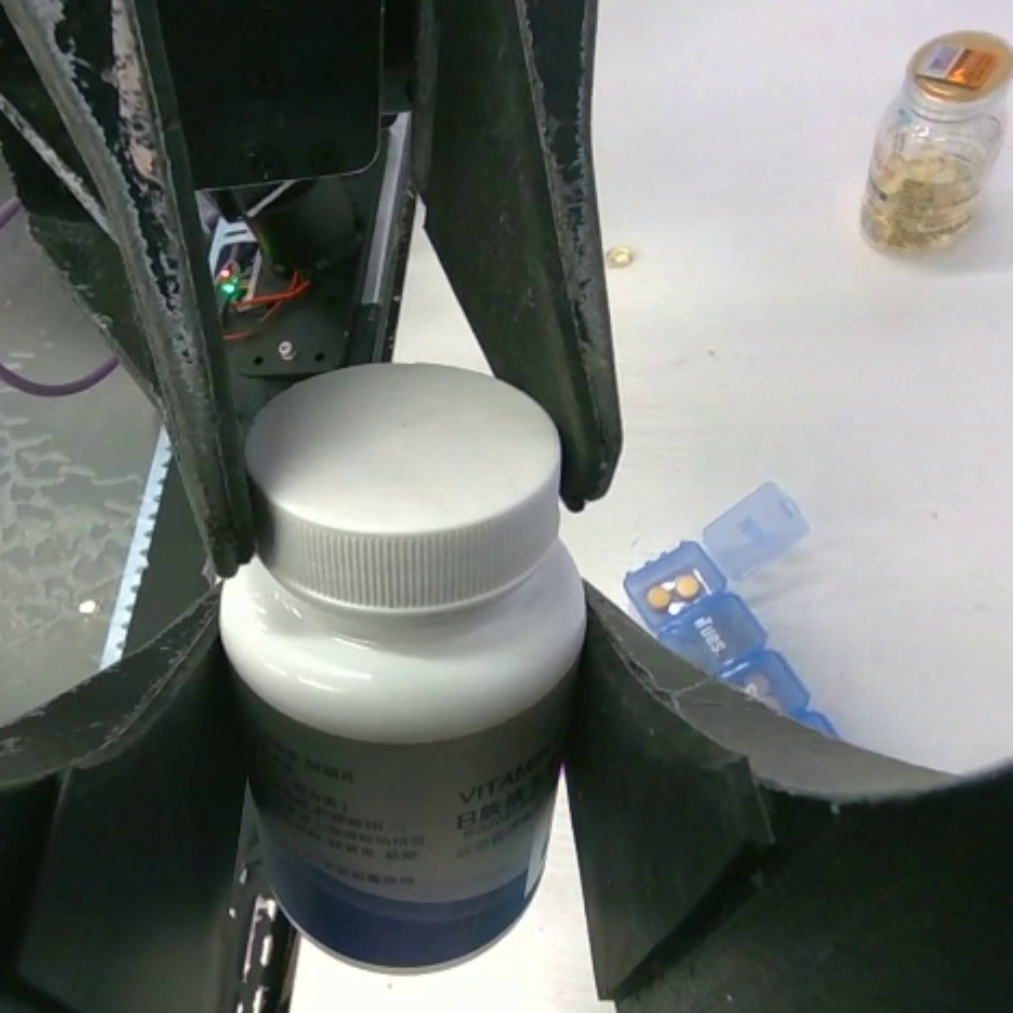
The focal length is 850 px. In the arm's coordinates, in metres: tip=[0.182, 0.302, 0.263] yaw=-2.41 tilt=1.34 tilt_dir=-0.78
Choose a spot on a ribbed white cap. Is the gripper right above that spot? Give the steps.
Ribbed white cap: at (403, 477)
Spot straight below the gripper: (409, 591)
Error right in the image ≈ 0.015 m
Error up in the image ≈ -0.007 m (measured parallel to the ground, though from here the point appears above the landing spot)
Image right, in the arm's axes = (cos(yaw), sin(yaw)) = (cos(-2.41), sin(-2.41)) = (-0.744, -0.668)
Image up, in the arm's axes = (-sin(yaw), cos(yaw)) = (0.668, -0.744)
Move = error right × image right + error up × image up = 0.015 × (-0.744, -0.668) + (-0.007) × (0.668, -0.744) = (-0.016, -0.005) m
Goal = tip + move = (0.182, 0.302) + (-0.016, -0.005) = (0.166, 0.297) m
Length of the move = √((-0.016)² + (-0.005)²) = 0.017 m
Lined up (within 0.02 m)? 0.017 < 0.02, so yes
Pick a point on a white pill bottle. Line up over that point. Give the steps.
White pill bottle: at (403, 624)
Spot straight below the gripper: (409, 591)
Error right in the image ≈ 0.013 m
Error up in the image ≈ -0.021 m
Image right, in the arm's axes = (cos(yaw), sin(yaw)) = (cos(-2.41), sin(-2.41)) = (-0.744, -0.668)
Image up, in the arm's axes = (-sin(yaw), cos(yaw)) = (0.668, -0.744)
Move = error right × image right + error up × image up = 0.013 × (-0.744, -0.668) + (-0.021) × (0.668, -0.744) = (-0.024, 0.007) m
Goal = tip + move = (0.182, 0.302) + (-0.024, 0.007) = (0.158, 0.309) m
Length of the move = √((-0.024)² + 0.007²) = 0.025 m
Already lined up (within 0.02 m)? 0.025 ≥ 0.02, so no
